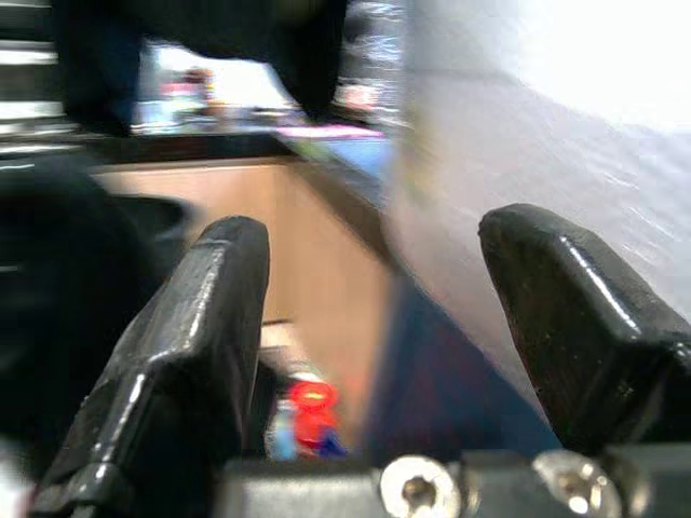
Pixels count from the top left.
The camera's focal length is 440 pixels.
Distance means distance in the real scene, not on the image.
As the crow flies, pixel column 591, row 267 to pixel column 623, row 436 is 2.4 cm.
The distance separating pixel column 567, row 235 and pixel column 604, row 121 is roughly 12.4 cm.
Pixel column 409, row 226 has a depth from the camera of 37.9 cm.
